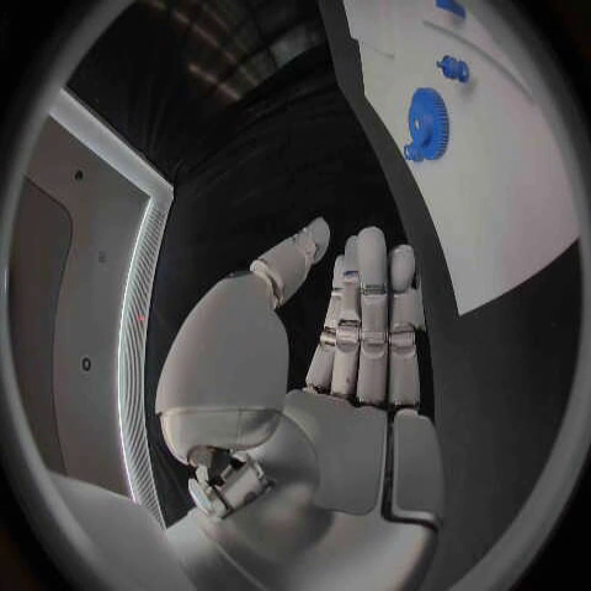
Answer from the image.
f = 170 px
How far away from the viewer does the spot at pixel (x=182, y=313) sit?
about 108.4 centimeters

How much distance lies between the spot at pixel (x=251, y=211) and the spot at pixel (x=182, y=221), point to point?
about 91.3 centimeters

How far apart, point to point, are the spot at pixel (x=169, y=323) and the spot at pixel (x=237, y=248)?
about 85.5 centimeters

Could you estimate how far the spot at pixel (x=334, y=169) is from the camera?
about 77.2 centimeters

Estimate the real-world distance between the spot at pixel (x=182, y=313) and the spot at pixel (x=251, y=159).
about 105.2 centimeters

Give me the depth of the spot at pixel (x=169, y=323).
about 115.7 centimeters

